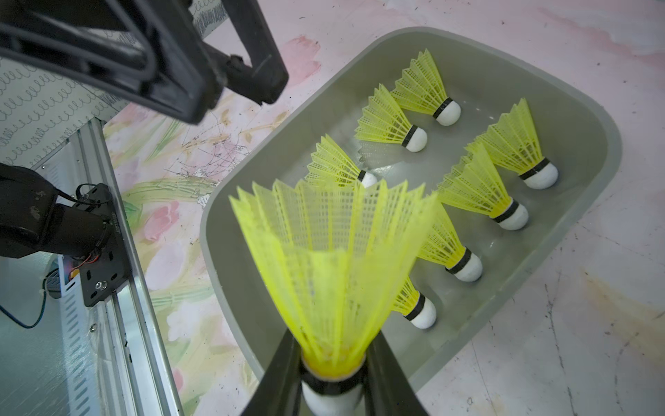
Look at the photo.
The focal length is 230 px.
Depth reading at point (358,48)?
[A] 1802 millimetres
[B] 822 millimetres
[C] 375 millimetres
[D] 171 millimetres
C

Which is the far one, point (131,395) or point (519,192)?
[A] point (131,395)
[B] point (519,192)
A

What's the depth of point (250,176) in this frame?
[A] 278 millimetres
[B] 508 millimetres
A

Compute the depth of point (303,126) in camera coordinates.
[A] 61 millimetres
[B] 133 millimetres
[C] 288 millimetres
[D] 28 millimetres
C

What is the distance between point (131,395) and point (358,48), measured point to point?
[A] 533 millimetres
[B] 1062 millimetres
[C] 2117 millimetres
[D] 267 millimetres
A

How far does point (140,346) lie from the point of view of this shot?
[A] 193 millimetres
[B] 128 millimetres
[C] 291 millimetres
[D] 439 millimetres
C

How far into the scene is point (555,62), counting from the camera?
[A] 279 millimetres
[B] 158 millimetres
A

